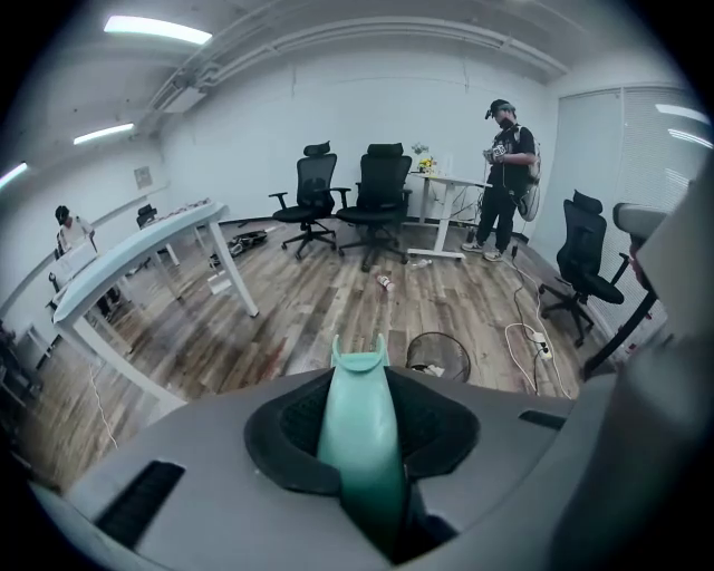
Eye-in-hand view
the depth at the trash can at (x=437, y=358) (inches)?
31.4 inches

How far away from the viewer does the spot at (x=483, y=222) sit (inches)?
62.8 inches

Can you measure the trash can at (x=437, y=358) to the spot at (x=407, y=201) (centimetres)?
122.2 centimetres

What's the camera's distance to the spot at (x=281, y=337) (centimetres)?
93.2 centimetres

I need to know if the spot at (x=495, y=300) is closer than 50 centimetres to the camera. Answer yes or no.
no

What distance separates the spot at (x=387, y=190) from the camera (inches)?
58.5 inches

